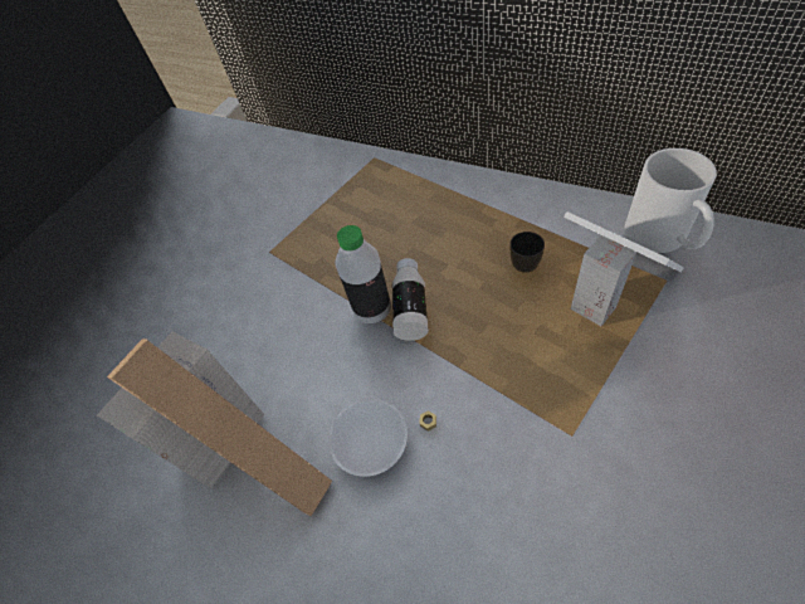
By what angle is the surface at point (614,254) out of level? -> about 0 degrees
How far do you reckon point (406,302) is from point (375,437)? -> about 0.174 m
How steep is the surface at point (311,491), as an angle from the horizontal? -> about 55 degrees
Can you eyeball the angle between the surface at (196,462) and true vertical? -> about 0 degrees
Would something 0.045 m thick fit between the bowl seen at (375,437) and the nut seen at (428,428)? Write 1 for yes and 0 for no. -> 0
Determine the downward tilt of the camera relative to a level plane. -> about 54 degrees
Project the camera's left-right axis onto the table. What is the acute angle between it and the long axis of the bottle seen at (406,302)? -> about 88 degrees
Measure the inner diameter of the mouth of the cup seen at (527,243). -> about 0.044 m
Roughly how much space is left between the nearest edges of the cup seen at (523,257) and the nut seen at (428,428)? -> about 0.244 m
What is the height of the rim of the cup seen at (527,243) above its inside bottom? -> about 0.037 m
